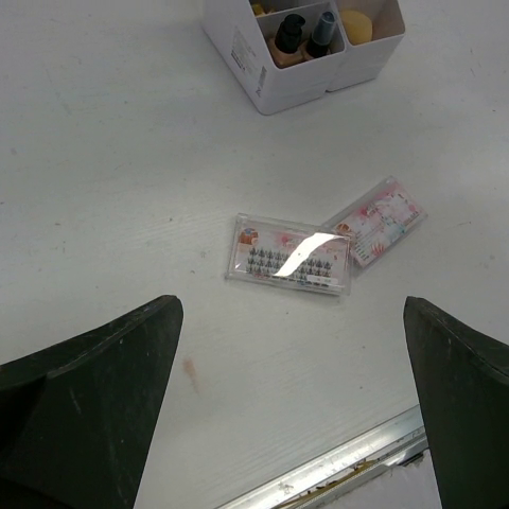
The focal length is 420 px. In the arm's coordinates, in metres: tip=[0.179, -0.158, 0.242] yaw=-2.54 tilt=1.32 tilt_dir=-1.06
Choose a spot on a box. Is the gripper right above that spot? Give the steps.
Box: pixel (240, 34)
Where the gripper would land: (214, 384)
Error right in the picture ~ -0.014 m (measured in the arm's xy plane; from this camera angle, the point appears right of the landing spot)
Error up in the picture ~ 0.331 m
Picture right, in the arm's axes = (cos(yaw), sin(yaw)) = (cos(-2.54), sin(-2.54)) = (-0.824, -0.566)
Picture up, in the arm's axes = (-sin(yaw), cos(yaw)) = (0.566, -0.824)
Move = error right * picture right + error up * picture up = -0.014 * (-0.824, -0.566) + 0.331 * (0.566, -0.824) = (0.199, -0.265) m
New position = tip + move = (0.179, -0.158) + (0.199, -0.265) = (0.378, -0.423) m
Length of the move = sqrt(0.199**2 + (-0.265)**2) = 0.331 m
Lined up (within 0.02 m)? 0.331 >= 0.02, so no
